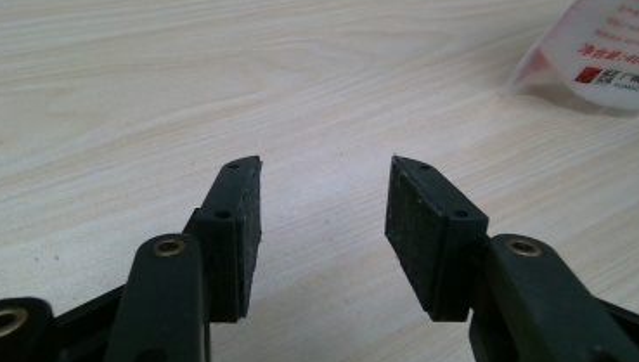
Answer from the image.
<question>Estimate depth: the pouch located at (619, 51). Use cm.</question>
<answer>around 17.7 cm</answer>
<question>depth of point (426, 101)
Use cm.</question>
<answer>around 19.9 cm</answer>
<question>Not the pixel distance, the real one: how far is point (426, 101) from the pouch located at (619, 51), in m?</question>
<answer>around 0.084 m</answer>
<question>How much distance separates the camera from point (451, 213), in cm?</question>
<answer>around 8.0 cm</answer>
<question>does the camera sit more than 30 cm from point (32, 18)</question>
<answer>no</answer>
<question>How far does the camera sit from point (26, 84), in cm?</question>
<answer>around 16.3 cm</answer>
